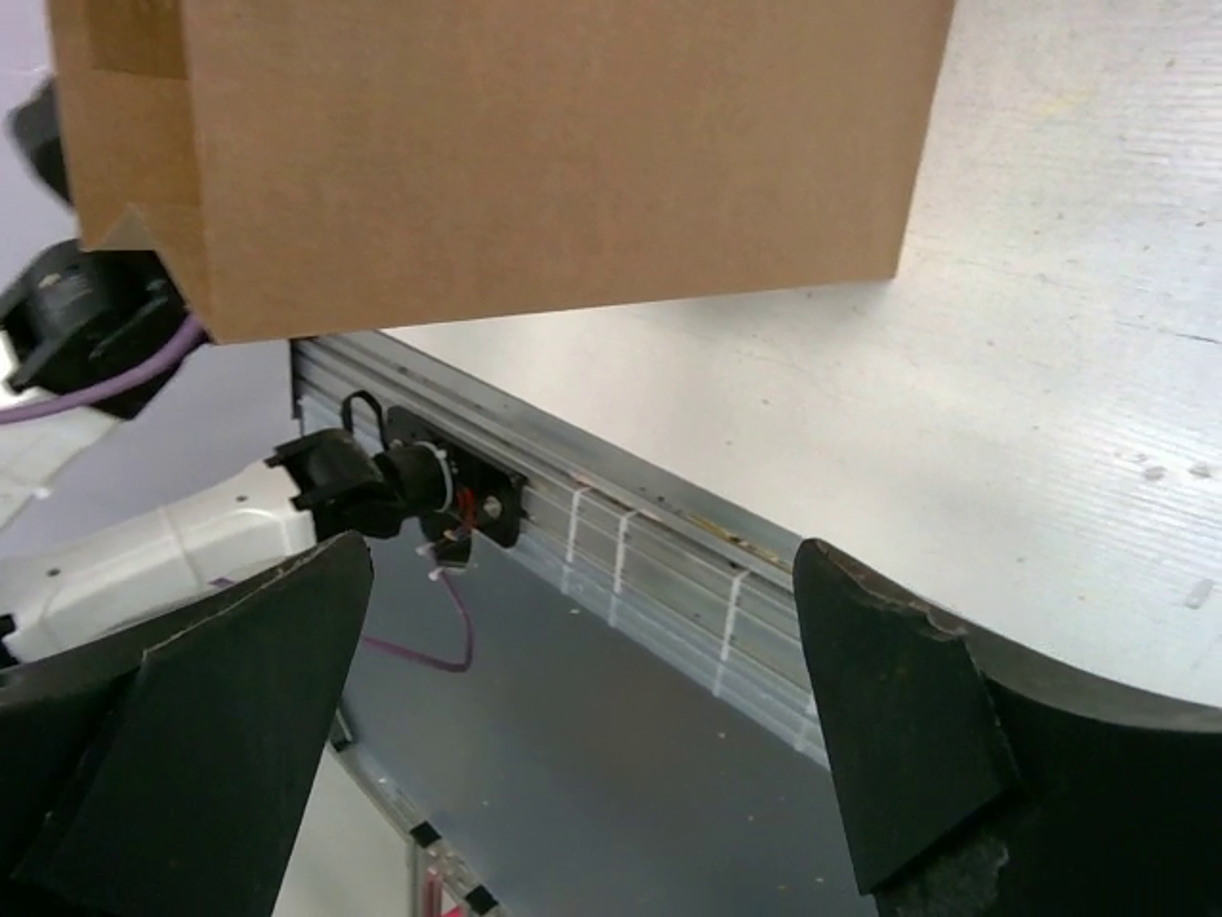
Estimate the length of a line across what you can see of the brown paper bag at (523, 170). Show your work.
Physical size ~ 32.7 cm
Opposite edges: (69, 170), (915, 170)
Apparent size = 915 - 69 = 846 px
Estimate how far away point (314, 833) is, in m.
1.08
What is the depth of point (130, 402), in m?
0.40
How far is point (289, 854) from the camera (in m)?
0.11
